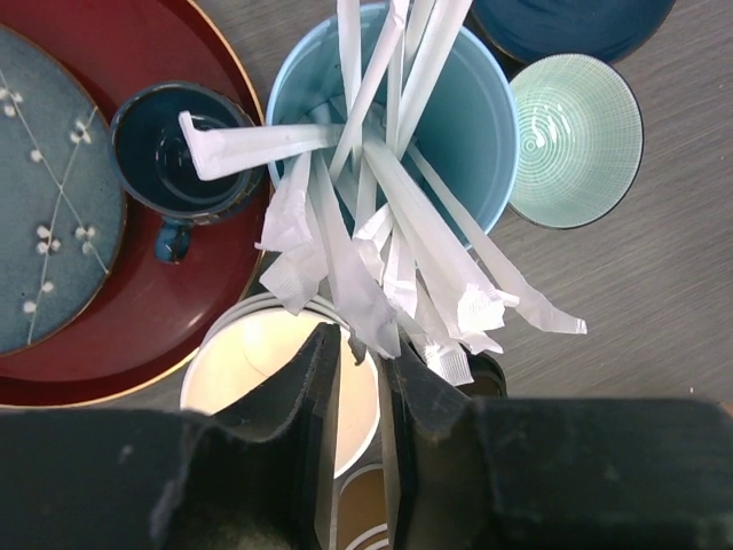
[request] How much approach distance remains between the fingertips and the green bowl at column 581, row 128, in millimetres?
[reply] 202
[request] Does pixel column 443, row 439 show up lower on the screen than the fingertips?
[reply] yes
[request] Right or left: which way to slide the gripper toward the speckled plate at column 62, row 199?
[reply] left
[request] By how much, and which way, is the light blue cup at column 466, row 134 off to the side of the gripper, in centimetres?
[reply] right: 5.3
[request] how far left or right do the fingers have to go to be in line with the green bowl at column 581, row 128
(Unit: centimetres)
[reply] right: 15.8
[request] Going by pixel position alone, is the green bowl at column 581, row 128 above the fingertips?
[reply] yes
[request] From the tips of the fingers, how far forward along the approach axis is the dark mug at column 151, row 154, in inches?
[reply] 6.5
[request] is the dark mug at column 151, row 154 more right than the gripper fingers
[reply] no
